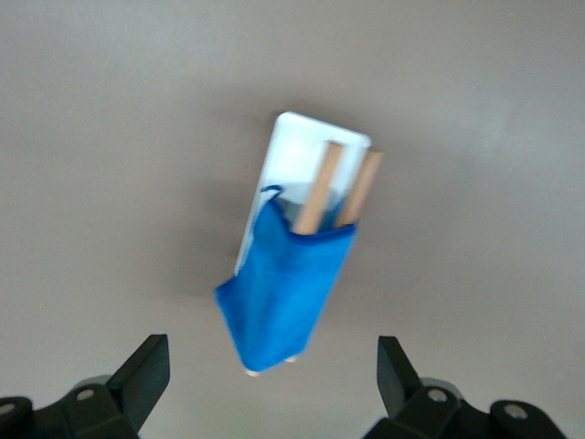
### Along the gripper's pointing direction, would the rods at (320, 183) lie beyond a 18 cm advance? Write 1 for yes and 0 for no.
0

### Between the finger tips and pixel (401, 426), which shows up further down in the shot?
pixel (401, 426)

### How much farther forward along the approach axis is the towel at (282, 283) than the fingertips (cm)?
15.2

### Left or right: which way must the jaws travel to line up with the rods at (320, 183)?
right

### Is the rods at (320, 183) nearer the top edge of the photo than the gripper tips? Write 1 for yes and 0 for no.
1

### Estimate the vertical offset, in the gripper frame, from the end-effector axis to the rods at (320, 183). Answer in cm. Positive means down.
-8.4

